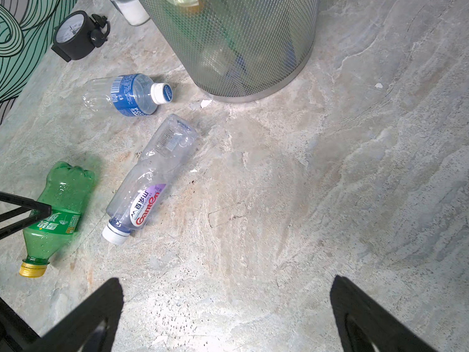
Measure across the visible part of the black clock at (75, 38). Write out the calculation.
Actual span ~ 13.6 cm
Edges: (59, 55), (99, 15)
Span in the image = sqrt((99 - 59)**2 + (55 - 15)**2) = 57 px
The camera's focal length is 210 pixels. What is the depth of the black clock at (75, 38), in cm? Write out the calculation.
Depth = focal length * actual span / span in the image = 210 * 13.6 / 57 = 50.1 cm
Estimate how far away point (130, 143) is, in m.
0.38
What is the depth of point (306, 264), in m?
0.24
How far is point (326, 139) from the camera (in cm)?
27.4
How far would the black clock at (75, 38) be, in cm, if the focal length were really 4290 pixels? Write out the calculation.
Depth = focal length * actual span / span in the image = 4290 * 13.6 / 57 = 1023.6 cm
